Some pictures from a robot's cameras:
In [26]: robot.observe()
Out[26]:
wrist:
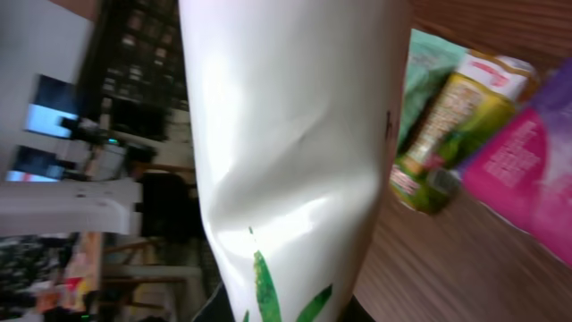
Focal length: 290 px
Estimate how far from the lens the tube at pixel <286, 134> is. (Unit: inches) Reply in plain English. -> About 2.6 inches from the camera.
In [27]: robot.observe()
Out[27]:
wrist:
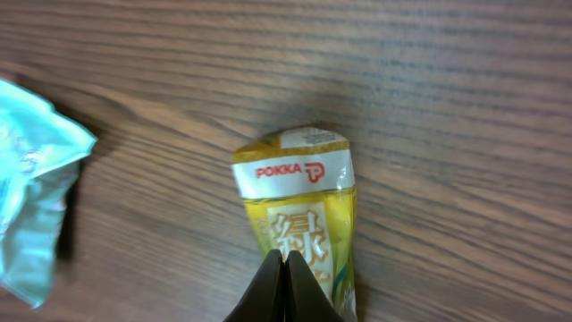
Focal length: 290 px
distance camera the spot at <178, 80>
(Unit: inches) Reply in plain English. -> I'd say 6.7 inches.
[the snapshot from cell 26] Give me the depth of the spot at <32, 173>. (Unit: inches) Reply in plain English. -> Maybe 97.5 inches.
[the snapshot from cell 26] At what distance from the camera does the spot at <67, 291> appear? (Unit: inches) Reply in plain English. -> Roughly 55.5 inches from the viewpoint.
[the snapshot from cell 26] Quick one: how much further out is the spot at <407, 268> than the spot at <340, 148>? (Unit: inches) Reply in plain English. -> That's about 7.8 inches.
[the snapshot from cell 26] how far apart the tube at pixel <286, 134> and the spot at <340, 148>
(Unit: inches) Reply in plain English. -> roughly 0.5 inches
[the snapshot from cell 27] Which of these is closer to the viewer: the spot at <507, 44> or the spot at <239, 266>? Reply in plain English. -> The closer one is the spot at <507, 44>.
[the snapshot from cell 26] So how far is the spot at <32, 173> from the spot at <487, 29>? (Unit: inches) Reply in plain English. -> Around 127.5 inches.
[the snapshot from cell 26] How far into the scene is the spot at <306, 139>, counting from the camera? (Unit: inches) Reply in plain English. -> The spot at <306, 139> sits about 2.6 inches away.
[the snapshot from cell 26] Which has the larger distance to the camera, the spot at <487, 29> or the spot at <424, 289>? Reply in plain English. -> That would be the spot at <487, 29>.
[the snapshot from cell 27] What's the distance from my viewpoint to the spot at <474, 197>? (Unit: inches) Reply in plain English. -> It's about 6.0 inches away.
